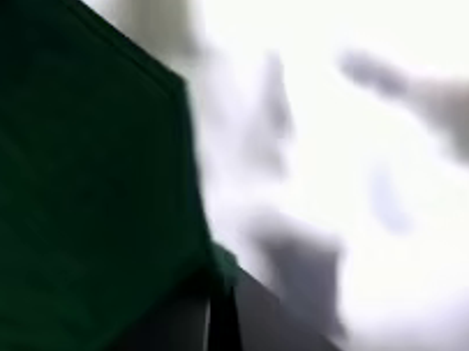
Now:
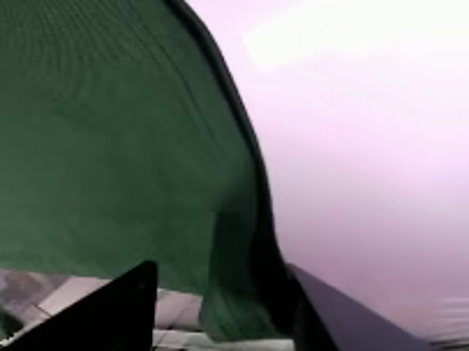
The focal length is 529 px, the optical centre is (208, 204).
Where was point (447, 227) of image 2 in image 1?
out of view
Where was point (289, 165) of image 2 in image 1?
out of view
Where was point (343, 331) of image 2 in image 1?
on the gripper
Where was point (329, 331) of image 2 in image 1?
on the gripper
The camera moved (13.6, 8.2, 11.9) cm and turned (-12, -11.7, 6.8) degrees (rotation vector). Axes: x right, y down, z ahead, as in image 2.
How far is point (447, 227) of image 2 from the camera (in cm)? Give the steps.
Match in image 1: out of view, so can't triangulate
Depth by eye ≈ 12.8 cm
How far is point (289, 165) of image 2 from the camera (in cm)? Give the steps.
Match in image 1: out of view, so can't triangulate
Depth by eye ≈ 14.5 cm
